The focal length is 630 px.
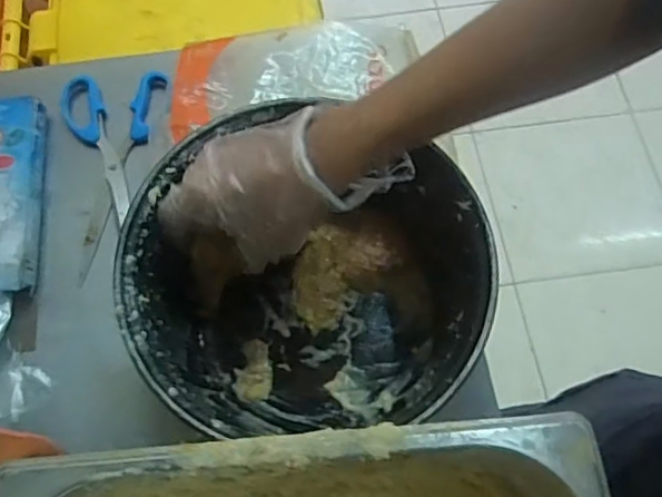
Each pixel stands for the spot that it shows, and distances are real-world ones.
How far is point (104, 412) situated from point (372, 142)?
0.300 metres

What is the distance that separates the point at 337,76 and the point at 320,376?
26.6 cm

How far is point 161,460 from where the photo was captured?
32.9 cm

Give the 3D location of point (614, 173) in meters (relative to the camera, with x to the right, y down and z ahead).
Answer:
(0.637, -0.169, 1.468)

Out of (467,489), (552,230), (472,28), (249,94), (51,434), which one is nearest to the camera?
(472,28)

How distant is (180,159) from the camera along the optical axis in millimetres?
425

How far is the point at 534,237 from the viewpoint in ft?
4.966

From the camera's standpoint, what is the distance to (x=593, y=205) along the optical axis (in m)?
1.495

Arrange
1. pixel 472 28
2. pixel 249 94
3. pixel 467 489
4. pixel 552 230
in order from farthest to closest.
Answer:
1. pixel 552 230
2. pixel 249 94
3. pixel 467 489
4. pixel 472 28

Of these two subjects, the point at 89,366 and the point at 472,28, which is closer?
the point at 472,28

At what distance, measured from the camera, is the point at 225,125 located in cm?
43.5

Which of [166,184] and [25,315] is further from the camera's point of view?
[25,315]

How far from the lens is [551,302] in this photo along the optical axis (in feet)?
4.540

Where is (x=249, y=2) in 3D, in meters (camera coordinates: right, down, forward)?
(-0.118, -0.356, 0.908)

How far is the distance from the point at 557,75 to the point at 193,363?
12.66 inches

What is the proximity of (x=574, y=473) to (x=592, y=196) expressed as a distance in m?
1.271

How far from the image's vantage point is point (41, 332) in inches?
19.63

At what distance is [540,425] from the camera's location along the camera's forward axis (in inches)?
13.51

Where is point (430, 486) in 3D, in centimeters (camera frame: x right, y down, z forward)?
(6.5, 15.7, 42.2)

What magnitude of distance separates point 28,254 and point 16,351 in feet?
0.257

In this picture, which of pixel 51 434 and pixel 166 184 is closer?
pixel 166 184

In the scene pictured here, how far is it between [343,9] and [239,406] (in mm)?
1451

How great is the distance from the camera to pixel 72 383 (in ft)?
1.598
